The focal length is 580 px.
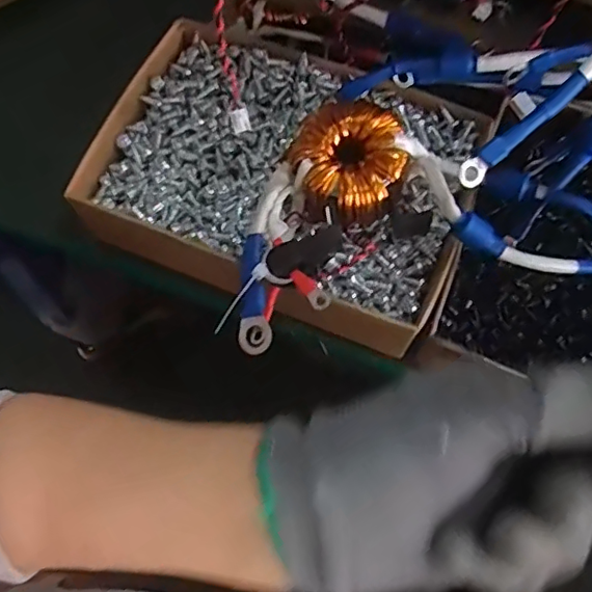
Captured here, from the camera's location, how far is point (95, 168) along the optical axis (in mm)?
337

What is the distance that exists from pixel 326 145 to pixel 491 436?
0.591ft

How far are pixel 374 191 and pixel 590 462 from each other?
164mm

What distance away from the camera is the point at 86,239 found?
0.361 m

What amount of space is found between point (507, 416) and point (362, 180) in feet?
0.502

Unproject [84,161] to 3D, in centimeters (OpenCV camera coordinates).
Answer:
(-11.9, -7.6, 32.6)

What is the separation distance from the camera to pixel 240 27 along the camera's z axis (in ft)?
1.251

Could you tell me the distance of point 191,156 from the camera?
340 mm

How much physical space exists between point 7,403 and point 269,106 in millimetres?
218

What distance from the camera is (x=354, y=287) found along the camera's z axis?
0.313 meters

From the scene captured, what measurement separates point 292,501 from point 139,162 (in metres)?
0.226

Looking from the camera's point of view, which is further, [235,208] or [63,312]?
[63,312]

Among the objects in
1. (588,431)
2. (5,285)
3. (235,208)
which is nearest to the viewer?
(588,431)

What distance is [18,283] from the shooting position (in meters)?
0.735

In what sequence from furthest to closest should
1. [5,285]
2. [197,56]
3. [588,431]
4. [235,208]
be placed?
[5,285] → [197,56] → [235,208] → [588,431]

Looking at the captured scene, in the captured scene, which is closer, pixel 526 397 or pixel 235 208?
pixel 526 397

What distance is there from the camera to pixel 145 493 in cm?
24.6

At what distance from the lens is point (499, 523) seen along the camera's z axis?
0.645ft

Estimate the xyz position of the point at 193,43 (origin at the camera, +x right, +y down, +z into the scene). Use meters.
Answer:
(-0.064, -0.159, 0.365)

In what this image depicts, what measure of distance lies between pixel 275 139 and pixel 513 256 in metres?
0.148

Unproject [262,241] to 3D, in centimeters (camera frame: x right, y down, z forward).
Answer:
(-1.7, -2.7, 29.1)

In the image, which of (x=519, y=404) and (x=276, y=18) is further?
(x=276, y=18)

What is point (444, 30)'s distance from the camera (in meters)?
0.329
